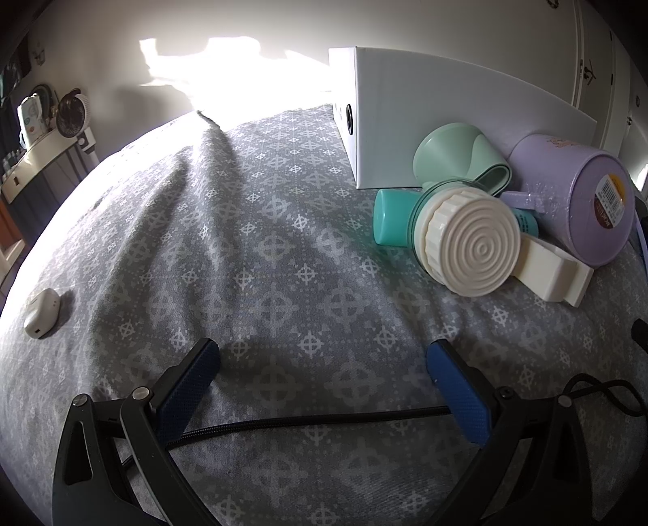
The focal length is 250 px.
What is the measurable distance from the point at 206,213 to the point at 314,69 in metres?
0.895

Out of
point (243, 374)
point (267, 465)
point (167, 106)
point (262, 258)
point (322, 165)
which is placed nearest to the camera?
point (267, 465)

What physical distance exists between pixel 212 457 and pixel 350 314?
0.153m

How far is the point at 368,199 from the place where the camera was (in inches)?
11.62

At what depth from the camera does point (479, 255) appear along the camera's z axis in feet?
0.485

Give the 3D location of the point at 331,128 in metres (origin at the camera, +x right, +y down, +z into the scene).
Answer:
(0.027, -0.297, 0.486)

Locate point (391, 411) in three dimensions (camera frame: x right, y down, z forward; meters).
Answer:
(0.047, 0.097, 0.140)

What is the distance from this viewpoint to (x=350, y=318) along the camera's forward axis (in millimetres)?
191

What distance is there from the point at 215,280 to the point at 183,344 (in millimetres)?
73

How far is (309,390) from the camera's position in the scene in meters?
0.157

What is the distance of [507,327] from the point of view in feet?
0.548

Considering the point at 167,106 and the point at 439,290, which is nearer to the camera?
the point at 439,290

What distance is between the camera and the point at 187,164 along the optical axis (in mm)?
435

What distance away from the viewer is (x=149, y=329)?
19.2 cm

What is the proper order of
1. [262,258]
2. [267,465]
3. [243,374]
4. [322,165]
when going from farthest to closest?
[322,165] > [262,258] > [243,374] > [267,465]

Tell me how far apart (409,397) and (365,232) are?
16.3cm

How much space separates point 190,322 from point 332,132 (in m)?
0.453

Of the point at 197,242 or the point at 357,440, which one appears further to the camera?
the point at 197,242

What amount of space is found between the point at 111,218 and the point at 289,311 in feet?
1.407

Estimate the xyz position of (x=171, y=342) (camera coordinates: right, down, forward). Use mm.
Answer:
(-131, 69, 185)

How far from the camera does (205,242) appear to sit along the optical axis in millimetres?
268

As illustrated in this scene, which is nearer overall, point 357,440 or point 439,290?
point 357,440

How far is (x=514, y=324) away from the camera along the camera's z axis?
168 millimetres
